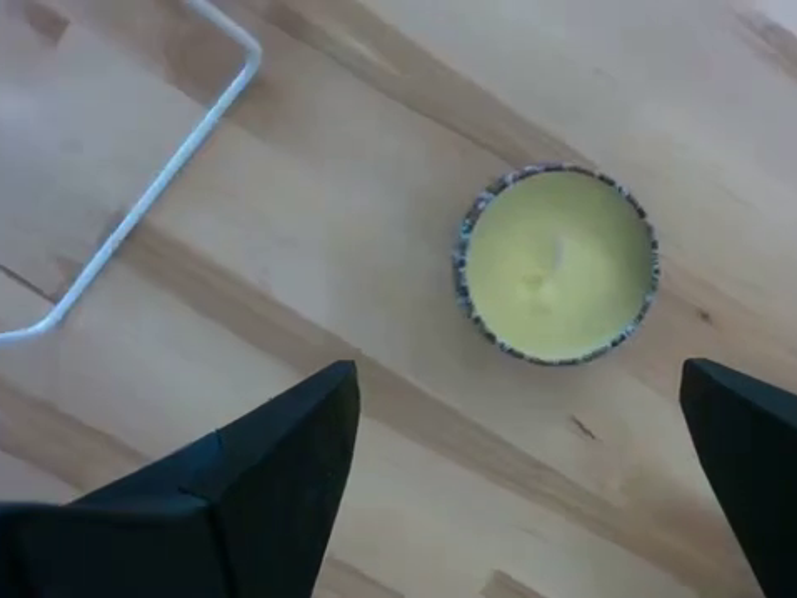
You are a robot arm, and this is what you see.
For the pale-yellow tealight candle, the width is 57 millimetres.
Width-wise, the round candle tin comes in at 61 millimetres.
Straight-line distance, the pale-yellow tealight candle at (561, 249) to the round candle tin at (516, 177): 26 millimetres.
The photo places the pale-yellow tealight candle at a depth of 164 millimetres.
